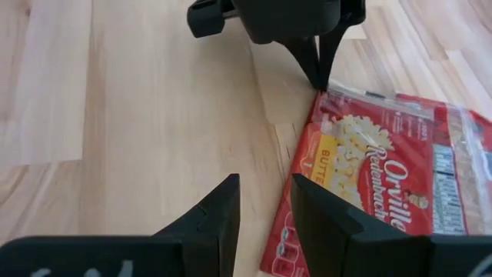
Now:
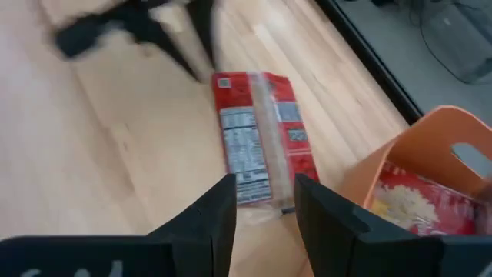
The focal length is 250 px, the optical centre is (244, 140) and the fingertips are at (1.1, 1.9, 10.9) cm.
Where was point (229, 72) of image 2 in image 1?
[422, 98]
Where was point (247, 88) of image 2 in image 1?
[445, 122]
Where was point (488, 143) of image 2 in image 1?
out of view
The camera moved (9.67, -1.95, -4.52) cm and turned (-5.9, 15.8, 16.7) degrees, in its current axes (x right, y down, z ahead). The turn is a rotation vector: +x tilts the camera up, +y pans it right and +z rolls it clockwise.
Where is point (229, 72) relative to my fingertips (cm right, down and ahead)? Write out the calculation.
Match in image 1: (422, 98)
Lens distortion: small
With the camera's turn undone = (422, 98) rotated by (5.9, -15.8, -16.7) degrees = (317, 43)
Disparity in x = 317 − 229 = 88 px
Pixels from centre = 317 − 244 = 73 px
Depth = (focal length × move right − pixels from centre × move ahead) ÷ disparity = (250 × 9.67 − 73 × (-4.52)) ÷ 88 = (2417.5 − (-329.96)) ÷ 88 = 2747.46 ÷ 88 = 31.2 cm
Right of the camera = (x − centre x) × depth ÷ focal length = (229 − 244) × 31.2 ÷ 250 = -1.9 cm
Down from the camera = (y − centre y) × depth ÷ focal length = (72 − 140) × 31.2 ÷ 250 = -8.5 cm
Offset = (right, down, depth) − fingertips = (-1.9, -8.5, 31.2) − (1.1, 1.9, 10.9) = (-3.0, -10.4, 20.3) cm
If I closed now, would that point be between the fingertips? no
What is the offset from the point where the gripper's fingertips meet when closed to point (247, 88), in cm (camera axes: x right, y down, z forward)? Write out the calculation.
Match in image 1: (445, 122)
Lens distortion: small
With the camera's turn undone = (445, 122) rotated by (5.9, -15.8, -16.7) degrees = (339, 60)
Disparity in x = 339 − 247 = 92 px
Pixels from centre = 339 − 244 = 95 px
Depth = (focal length × move right − pixels from centre × move ahead) ÷ disparity = (250 × 9.67 − 95 × (-4.52)) ÷ 92 = (2417.5 − (-429.4)) ÷ 92 = 2846.9 ÷ 92 = 30.9 cm
Right of the camera = (x − centre x) × depth ÷ focal length = (247 − 244) × 30.9 ÷ 250 = 0.4 cm
Down from the camera = (y − centre y) × depth ÷ focal length = (88 − 140) × 30.9 ÷ 250 = -6.4 cm
Offset = (right, down, depth) − fingertips = (0.4, -6.4, 30.9) − (1.1, 1.9, 10.9) = (-0.7, -8.3, 20.0) cm
If I closed now, would that point be between the fingertips? no
